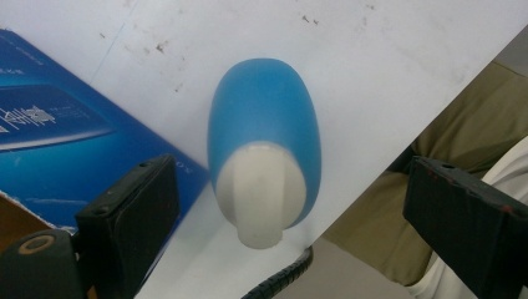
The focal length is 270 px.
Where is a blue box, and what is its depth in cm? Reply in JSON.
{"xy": [74, 142], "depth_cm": 18.7}
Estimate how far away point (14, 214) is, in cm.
21.7
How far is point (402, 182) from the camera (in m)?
0.43
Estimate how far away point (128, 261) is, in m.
0.07
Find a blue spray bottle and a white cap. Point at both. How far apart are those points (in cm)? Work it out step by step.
Blue spray bottle: at (263, 142), depth ≈ 9.9 cm
White cap: at (260, 186), depth ≈ 8.5 cm
Difference in the image plane ≈ 1.4 cm
Depth difference = 9.9 - 8.5 = 1.4 cm
Straight-line distance = sqrt(difference in the image plane^2 + depth difference^2) = sqrt(1.4^2 + 1.4^2) = 2.0 cm
